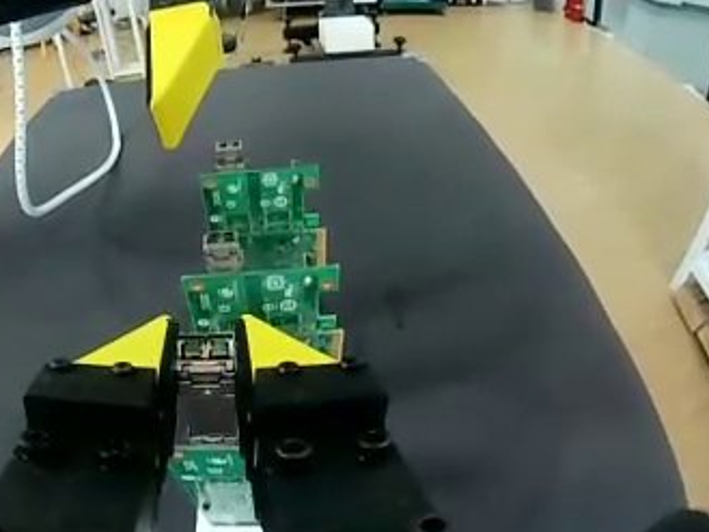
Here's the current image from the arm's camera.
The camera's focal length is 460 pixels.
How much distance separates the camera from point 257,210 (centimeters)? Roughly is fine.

25 cm

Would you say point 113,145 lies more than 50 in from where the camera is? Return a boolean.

false

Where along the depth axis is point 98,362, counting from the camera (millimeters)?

84 mm

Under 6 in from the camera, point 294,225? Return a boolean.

false

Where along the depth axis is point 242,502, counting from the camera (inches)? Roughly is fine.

7 in

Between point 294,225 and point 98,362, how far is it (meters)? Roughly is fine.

0.19 m

